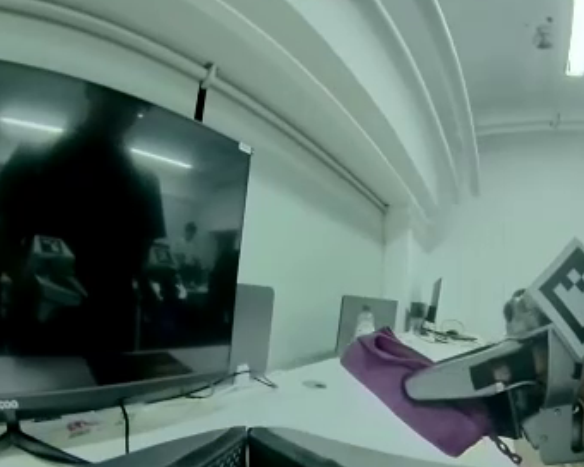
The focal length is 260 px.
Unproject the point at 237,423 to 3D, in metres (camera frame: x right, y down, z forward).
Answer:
(-0.085, 0.327, 0.363)

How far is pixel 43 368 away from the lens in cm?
16.2

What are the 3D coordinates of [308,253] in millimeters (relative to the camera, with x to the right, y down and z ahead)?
(82, 96, 1301)

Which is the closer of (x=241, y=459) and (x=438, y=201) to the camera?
(x=241, y=459)

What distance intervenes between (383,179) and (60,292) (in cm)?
194.7

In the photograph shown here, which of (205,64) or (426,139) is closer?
(205,64)

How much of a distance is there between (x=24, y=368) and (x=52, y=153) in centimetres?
22.1

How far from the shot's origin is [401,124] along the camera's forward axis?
170.6cm

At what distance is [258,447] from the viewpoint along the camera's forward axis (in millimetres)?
75

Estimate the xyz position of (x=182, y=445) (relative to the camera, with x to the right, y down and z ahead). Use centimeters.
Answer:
(-3.7, 7.3, 6.5)

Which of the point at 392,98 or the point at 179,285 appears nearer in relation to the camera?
the point at 179,285

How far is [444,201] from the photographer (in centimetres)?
284.5

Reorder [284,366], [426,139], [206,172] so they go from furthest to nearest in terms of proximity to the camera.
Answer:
[426,139] → [284,366] → [206,172]

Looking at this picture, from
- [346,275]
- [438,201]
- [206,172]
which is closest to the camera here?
[206,172]

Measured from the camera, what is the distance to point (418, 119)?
6.683 ft

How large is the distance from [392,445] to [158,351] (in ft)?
1.343

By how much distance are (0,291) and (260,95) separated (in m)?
1.115

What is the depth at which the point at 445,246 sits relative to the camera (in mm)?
2730

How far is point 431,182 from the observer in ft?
8.030

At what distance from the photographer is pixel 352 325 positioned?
0.975 m

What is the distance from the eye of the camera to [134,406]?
34.1cm

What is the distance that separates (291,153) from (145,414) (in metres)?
1.184

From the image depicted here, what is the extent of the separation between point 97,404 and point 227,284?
30.9cm
